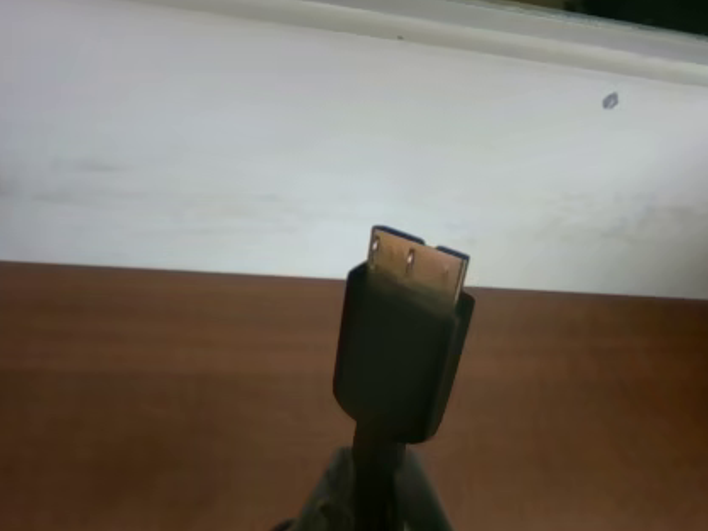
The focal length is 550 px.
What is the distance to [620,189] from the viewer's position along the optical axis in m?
0.68

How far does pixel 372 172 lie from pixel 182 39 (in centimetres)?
23.7

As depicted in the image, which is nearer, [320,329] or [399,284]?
[399,284]

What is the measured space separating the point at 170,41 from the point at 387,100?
208 mm

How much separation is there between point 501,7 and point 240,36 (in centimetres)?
24.9

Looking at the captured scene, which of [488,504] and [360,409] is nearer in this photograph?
[360,409]

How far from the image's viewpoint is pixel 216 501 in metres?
0.57

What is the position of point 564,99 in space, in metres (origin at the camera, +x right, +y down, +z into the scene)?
(0.220, -0.174, 0.568)

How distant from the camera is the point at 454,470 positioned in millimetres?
633

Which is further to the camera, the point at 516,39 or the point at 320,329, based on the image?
the point at 320,329

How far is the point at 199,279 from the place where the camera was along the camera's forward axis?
749 mm

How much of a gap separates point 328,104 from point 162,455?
40.7 centimetres

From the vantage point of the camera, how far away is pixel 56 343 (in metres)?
0.66

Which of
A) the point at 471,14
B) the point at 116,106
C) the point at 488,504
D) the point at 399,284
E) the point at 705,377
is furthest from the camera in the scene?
the point at 705,377

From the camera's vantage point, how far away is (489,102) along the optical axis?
56.8 cm

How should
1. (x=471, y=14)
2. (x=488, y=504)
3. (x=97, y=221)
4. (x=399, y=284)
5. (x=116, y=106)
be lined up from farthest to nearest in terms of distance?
1. (x=97, y=221)
2. (x=488, y=504)
3. (x=116, y=106)
4. (x=471, y=14)
5. (x=399, y=284)

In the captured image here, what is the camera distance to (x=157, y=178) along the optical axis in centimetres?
62.4

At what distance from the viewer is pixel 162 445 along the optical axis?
23.61 inches

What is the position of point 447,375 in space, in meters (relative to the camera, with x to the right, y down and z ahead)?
(0.014, 0.016, 0.081)

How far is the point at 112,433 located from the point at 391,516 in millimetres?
610

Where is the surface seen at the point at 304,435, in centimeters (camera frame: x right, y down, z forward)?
(-5.6, 19.5, 63.2)

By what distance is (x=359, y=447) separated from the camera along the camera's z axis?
0.09m

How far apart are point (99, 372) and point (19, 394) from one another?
0.262ft
